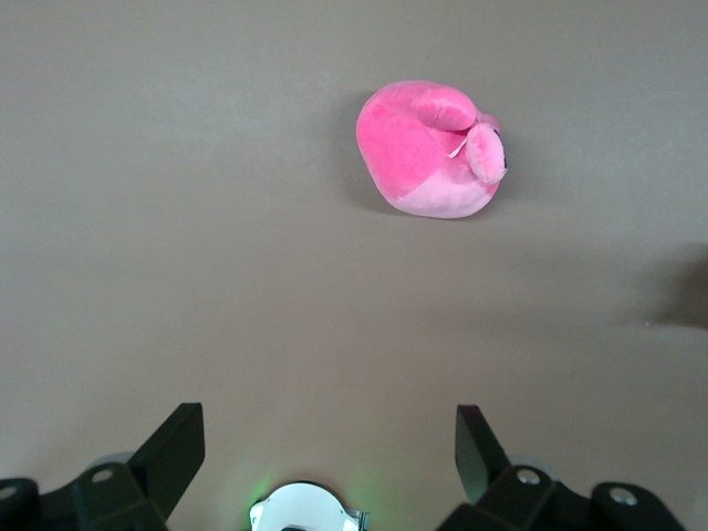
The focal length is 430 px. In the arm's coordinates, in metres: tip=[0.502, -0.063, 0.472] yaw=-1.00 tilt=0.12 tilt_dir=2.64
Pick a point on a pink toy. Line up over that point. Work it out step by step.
Pink toy: at (431, 149)
Going straight down, the gripper lands at: (384, 266)
Error right in the image: about 0.056 m
Error up in the image: about 0.141 m
Image right, in the arm's axes = (cos(yaw), sin(yaw)) = (cos(-1.00), sin(-1.00)) = (0.540, -0.841)
Image up, in the arm's axes = (-sin(yaw), cos(yaw)) = (0.841, 0.540)
Move = error right * image right + error up * image up = 0.056 * (0.540, -0.841) + 0.141 * (0.841, 0.540) = (0.149, 0.029) m
New position = tip + move = (0.502, -0.063) + (0.149, 0.029) = (0.651, -0.034) m
Length of the move = sqrt(0.149^2 + 0.029^2) = 0.152 m
Lined up before moving (within 0.02 m)? 0.152 >= 0.02, so no
